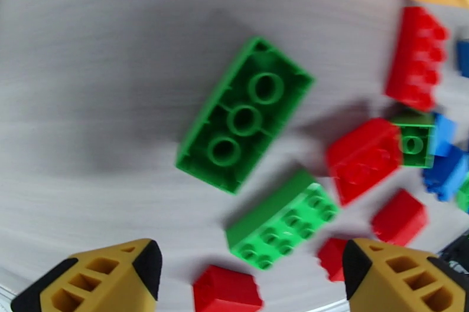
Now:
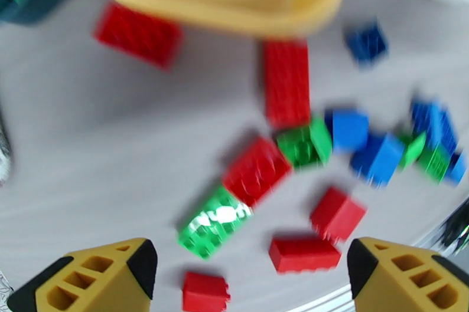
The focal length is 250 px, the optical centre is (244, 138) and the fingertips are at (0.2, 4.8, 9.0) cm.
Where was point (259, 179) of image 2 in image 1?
[370, 166]
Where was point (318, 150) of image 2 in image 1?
[429, 150]
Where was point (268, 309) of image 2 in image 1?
[287, 309]
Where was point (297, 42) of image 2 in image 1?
[441, 20]
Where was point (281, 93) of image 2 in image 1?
[415, 70]
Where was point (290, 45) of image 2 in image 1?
[434, 19]
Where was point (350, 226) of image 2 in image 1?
[409, 236]
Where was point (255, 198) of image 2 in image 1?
[356, 190]
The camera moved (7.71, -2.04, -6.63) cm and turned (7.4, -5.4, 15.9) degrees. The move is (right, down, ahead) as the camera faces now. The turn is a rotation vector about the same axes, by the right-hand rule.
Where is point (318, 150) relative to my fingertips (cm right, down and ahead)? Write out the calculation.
Match in image 1: (429, 150)
Lens distortion: too large to triangulate
Depth ≈ 18.1 cm
Right of the camera = (x − centre x) × depth / focal length = (318 − 244) × 18.1 / 250 = 5.4 cm
Down from the camera = (y − centre y) × depth / focal length = (150 − 138) × 18.1 / 250 = 0.9 cm
From the fingertips = (right, down, depth) − fingertips = (5.4, 0.9, 18.1) − (0.2, 4.8, 9.0) = (5.2, -3.9, 9.1) cm
Is that point where the fingertips would close? no
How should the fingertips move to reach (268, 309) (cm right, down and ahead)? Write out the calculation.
Match in image 1: (287, 309)
Lens distortion: too large to triangulate
Depth ≈ 23.7 cm
Right of the camera ≈ 2.8 cm
Down from the camera ≈ 20.2 cm
From the fingertips = (right, down, depth) − fingertips = (2.8, 20.2, 23.7) − (0.2, 4.8, 9.0) = (2.6, 15.4, 14.7) cm
Is that point where the fingertips would close? no
